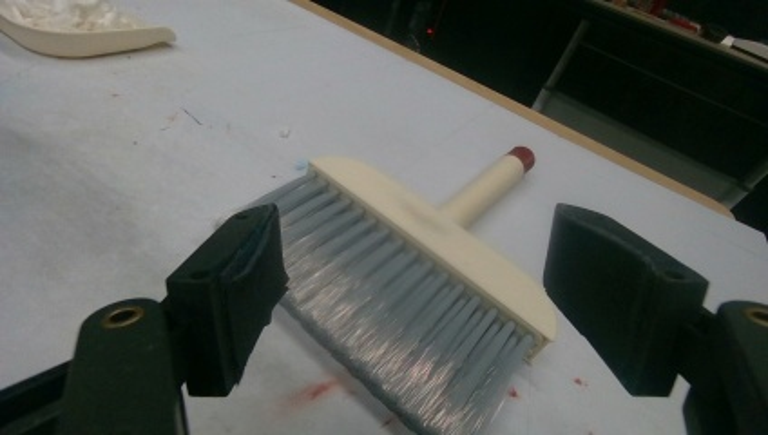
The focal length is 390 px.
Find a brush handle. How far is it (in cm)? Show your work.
Location: (479, 194)
Edges: (480, 175), (500, 196)
Apparent size = √((500 − 480)² + (196 − 175)²) = 29 px
Real size ≈ 2.1 cm
Depth = focal length × real size / apparent size = 390 × 2.1 / 29 = 28.2 cm
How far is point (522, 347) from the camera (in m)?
0.178
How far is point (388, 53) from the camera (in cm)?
47.6
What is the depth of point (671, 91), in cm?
130.3
